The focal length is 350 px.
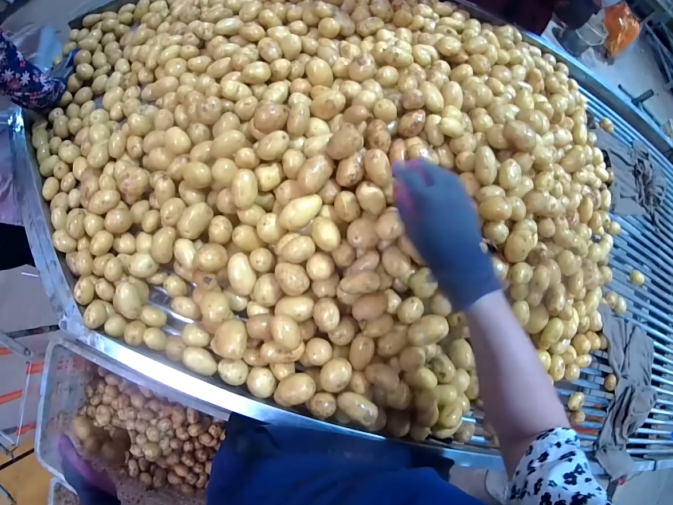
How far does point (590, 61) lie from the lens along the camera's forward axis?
2.144 metres

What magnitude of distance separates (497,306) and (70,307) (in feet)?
1.895

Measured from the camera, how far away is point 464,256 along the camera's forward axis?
1.056 feet

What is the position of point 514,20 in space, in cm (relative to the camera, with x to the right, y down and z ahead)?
(45.3, -60.3, 67.4)

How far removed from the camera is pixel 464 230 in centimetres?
32.8

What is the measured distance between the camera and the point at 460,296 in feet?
1.067

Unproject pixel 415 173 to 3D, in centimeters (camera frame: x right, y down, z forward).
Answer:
(8.2, -8.2, 35.6)

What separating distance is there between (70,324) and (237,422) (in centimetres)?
30.2

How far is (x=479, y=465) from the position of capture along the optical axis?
17.63 inches

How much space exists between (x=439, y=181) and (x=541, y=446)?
0.285 m

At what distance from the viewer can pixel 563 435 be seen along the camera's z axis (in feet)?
0.829

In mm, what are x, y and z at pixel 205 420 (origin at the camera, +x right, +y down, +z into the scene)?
(-354, 449, 827)

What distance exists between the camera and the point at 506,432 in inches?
11.83

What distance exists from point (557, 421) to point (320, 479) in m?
0.237

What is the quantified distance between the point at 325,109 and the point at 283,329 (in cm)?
30.7

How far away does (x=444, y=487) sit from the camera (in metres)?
0.248

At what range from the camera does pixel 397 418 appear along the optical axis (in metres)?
0.476
